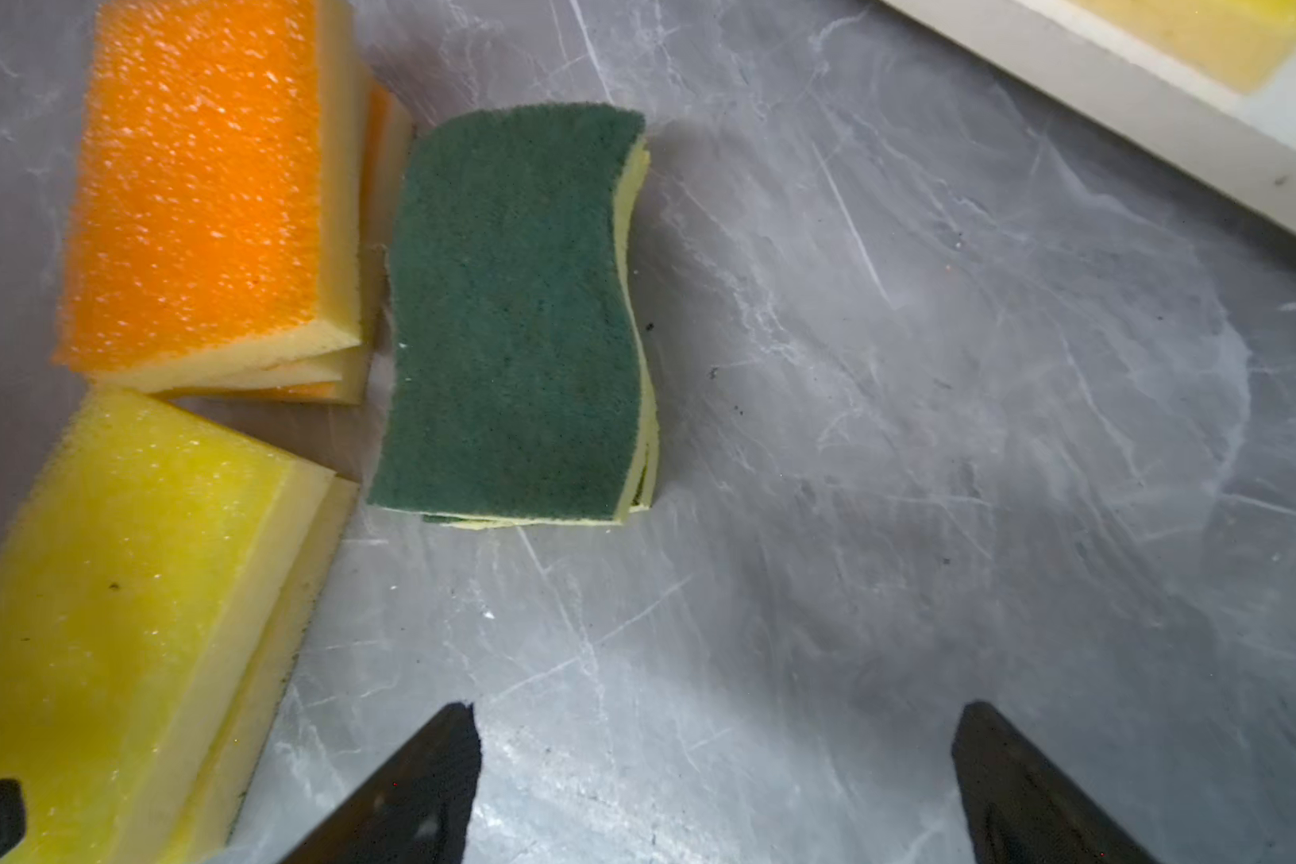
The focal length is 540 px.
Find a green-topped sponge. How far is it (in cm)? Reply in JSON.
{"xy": [522, 422], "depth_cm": 13.6}
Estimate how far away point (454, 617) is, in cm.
18.0
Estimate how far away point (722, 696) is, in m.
0.165
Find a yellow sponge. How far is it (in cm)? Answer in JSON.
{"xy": [140, 568], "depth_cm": 14.9}
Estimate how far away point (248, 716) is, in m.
0.170
